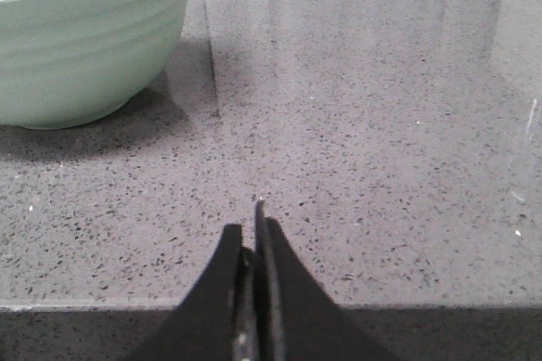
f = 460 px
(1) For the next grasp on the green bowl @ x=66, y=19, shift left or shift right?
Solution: Left.
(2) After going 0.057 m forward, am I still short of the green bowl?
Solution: Yep.
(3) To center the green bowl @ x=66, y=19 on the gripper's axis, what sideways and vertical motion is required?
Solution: Left 0.087 m, up 0.044 m.
